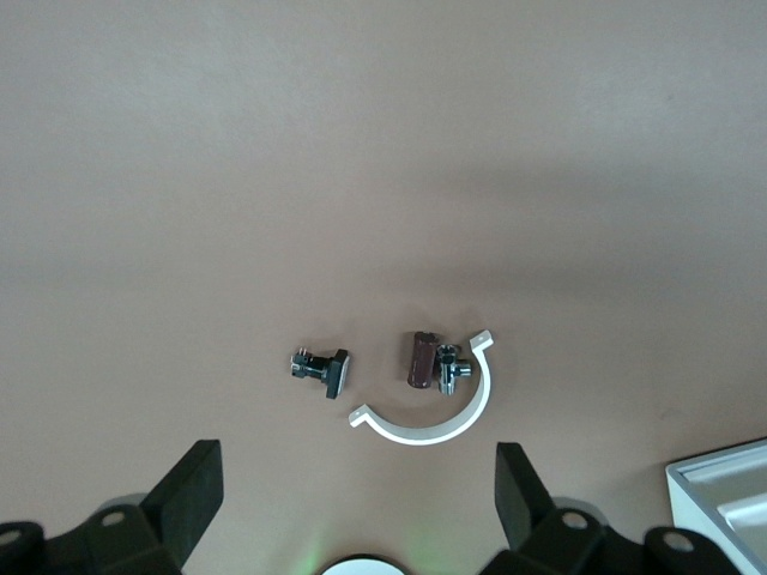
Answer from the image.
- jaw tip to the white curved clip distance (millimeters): 428
